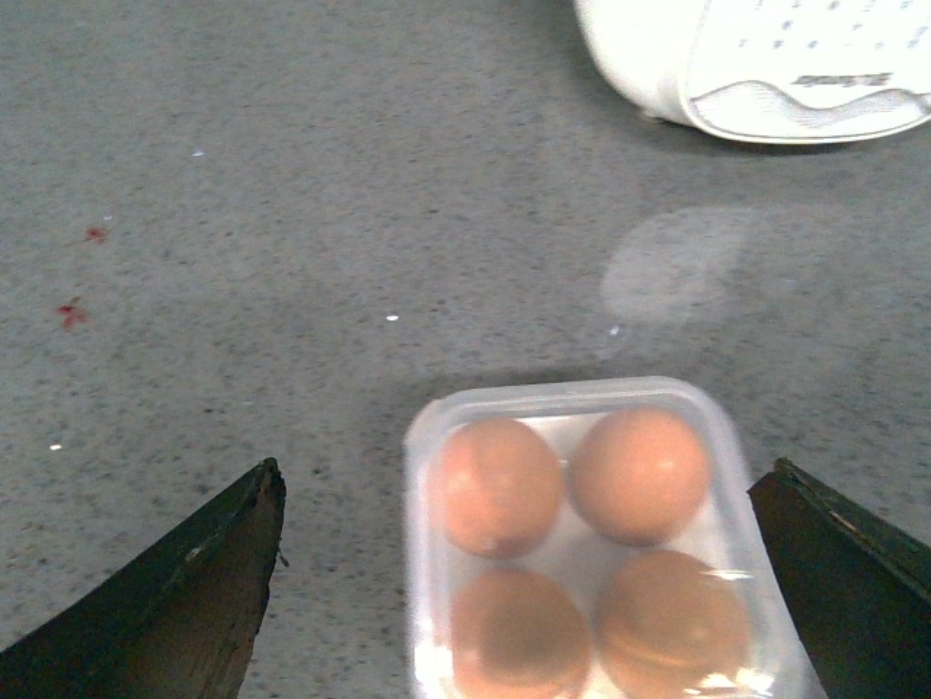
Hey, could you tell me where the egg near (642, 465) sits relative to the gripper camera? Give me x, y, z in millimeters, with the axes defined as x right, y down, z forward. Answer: (50, 30, 164)
